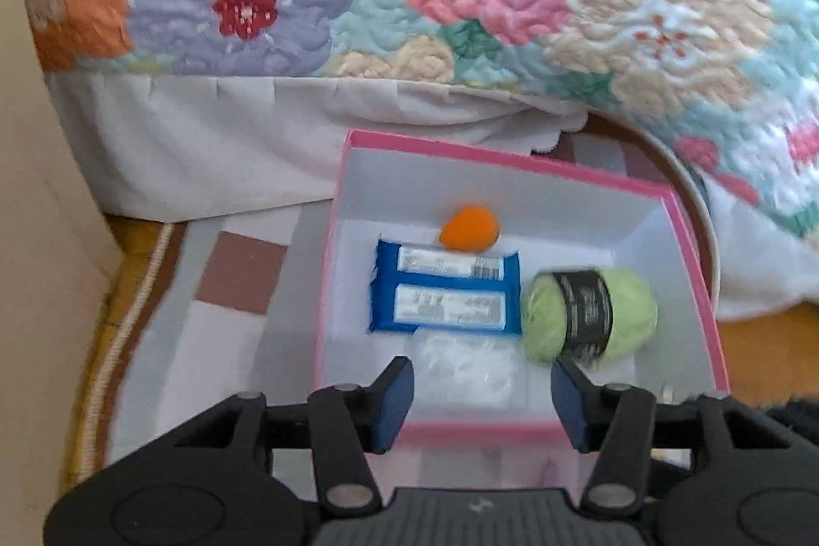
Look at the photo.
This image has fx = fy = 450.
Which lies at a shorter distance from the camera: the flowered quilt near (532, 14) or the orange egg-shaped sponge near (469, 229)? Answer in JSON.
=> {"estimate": "flowered quilt"}
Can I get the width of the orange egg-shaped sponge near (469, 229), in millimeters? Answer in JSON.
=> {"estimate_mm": 48}
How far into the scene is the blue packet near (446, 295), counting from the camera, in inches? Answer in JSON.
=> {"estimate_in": 14.0}
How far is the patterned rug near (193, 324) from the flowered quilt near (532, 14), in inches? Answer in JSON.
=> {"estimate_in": 13.4}
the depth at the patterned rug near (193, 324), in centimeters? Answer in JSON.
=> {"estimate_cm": 29.0}
